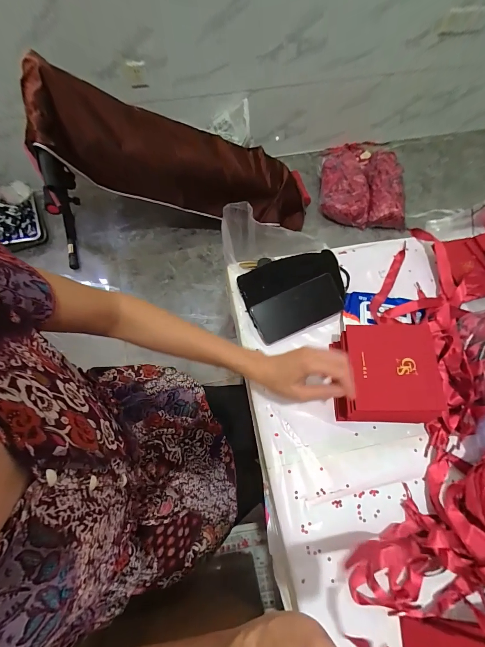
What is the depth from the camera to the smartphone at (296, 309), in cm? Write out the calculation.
Opposite edges: (256, 328), (338, 291)
Real size parallel to the image plane ≈ 16.7 cm
Size in pixels = √((338 - 256)² + (328 - 291)²) = 90 px
Focal length ≈ 290 px
Depth = focal length · real size / size in pixels = 290 · 16.7 / 90 = 53.8 cm
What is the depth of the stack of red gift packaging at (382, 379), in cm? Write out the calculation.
Opposite edges: (334, 400), (446, 400)
Real size parallel to the image plane ≈ 18.9 cm
Size in pixels = 446 - 334 = 112 px
Depth = focal length · real size / size in pixels = 290 · 18.9 / 112 = 48.9 cm
